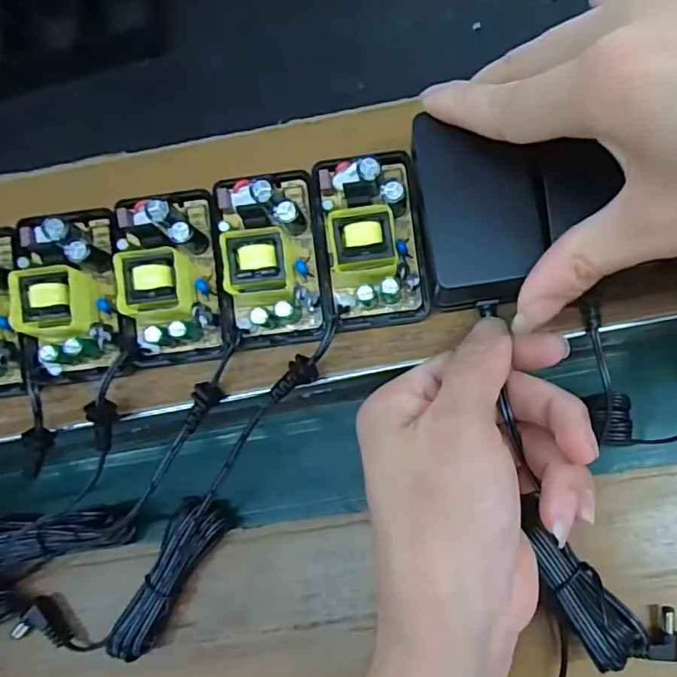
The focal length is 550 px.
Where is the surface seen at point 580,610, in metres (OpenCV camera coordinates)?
(0.099, 0.111, 0.207)

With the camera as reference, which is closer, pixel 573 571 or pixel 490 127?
pixel 490 127

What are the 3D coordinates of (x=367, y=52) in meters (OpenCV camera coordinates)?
(0.019, -0.164, 0.332)

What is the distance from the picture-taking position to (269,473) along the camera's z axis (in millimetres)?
325

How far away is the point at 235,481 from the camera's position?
309 millimetres

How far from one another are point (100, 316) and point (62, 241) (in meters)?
0.032

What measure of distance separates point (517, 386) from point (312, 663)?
162 mm

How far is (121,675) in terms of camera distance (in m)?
0.261

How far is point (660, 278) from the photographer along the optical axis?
0.795ft

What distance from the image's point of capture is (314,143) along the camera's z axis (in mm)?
258

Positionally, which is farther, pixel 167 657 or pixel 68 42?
pixel 68 42

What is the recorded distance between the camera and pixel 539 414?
0.193m

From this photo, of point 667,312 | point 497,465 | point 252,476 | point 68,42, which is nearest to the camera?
point 497,465

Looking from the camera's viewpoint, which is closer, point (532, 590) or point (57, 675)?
point (532, 590)

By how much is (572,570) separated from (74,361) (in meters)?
0.225

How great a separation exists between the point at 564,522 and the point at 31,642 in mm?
257

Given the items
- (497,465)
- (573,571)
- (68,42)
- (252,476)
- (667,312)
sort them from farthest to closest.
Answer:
(68,42) → (252,476) → (667,312) → (573,571) → (497,465)

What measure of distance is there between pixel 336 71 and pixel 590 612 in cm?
30.8

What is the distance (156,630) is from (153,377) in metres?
0.117

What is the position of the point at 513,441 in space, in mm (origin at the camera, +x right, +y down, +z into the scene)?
(67, 40, 202)

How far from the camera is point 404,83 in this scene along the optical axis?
321 millimetres

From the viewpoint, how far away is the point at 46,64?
35.9cm

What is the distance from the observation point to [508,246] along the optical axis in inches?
8.00
